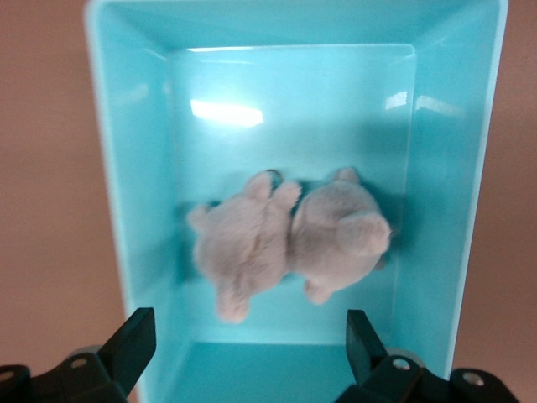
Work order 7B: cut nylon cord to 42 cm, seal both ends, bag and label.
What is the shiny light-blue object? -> A rectangular plastic bin
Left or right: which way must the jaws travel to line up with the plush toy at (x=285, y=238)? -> right
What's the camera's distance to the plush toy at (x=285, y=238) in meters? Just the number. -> 0.26
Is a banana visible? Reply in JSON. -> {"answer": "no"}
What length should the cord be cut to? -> 42 cm
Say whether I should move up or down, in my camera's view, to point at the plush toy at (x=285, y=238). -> up
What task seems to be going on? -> The gripper seems to be picking up or placing plush toys in a bin.
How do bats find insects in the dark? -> Many bats use echolocation, making calls and listening for the echoes.
